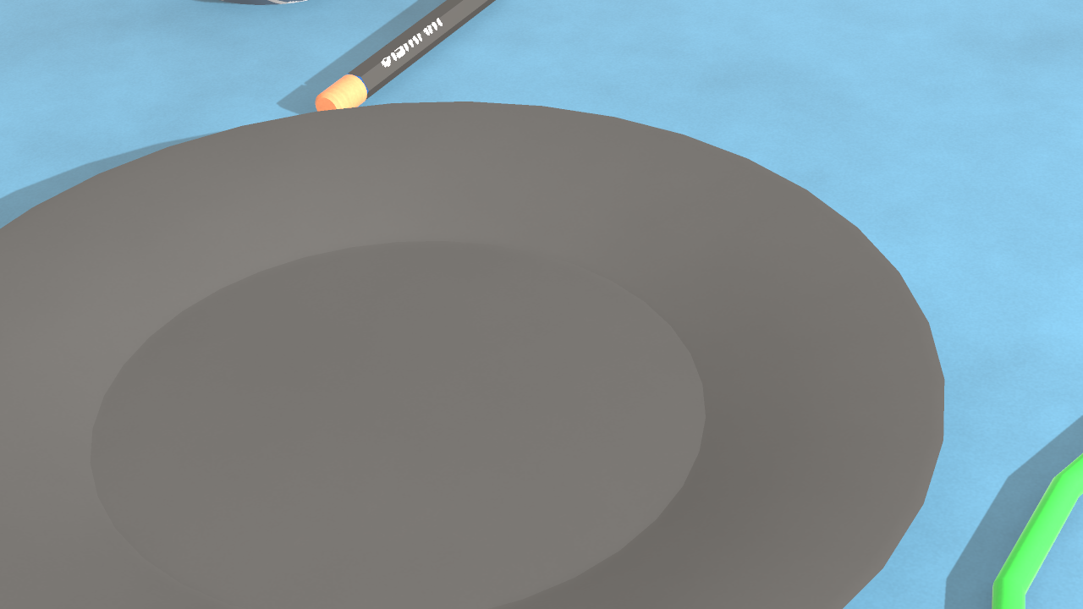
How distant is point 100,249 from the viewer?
45.2 centimetres

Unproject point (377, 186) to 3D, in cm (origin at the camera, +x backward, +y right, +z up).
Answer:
(-47.6, -4.3, 3.1)

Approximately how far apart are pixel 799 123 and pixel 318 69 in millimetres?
148

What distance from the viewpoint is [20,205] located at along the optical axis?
0.494 m

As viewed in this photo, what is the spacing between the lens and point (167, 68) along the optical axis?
0.558 m

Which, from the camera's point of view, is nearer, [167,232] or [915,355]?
[915,355]

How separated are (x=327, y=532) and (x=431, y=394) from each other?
0.049 metres

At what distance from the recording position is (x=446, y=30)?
56.1 cm

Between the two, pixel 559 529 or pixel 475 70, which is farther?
pixel 475 70

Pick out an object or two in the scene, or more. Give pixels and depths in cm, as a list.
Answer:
- plate (453,375): 41.7 cm

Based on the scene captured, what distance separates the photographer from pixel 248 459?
15.55 inches

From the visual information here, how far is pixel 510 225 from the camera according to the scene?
0.465 metres

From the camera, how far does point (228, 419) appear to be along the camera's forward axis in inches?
16.02

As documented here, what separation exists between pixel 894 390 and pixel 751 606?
2.88 inches

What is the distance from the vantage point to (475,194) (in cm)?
47.3

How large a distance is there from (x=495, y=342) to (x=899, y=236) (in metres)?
0.113

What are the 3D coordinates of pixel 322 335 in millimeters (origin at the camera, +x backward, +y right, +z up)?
(-432, -52, -7)

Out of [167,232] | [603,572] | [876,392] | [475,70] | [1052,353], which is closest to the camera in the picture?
[603,572]
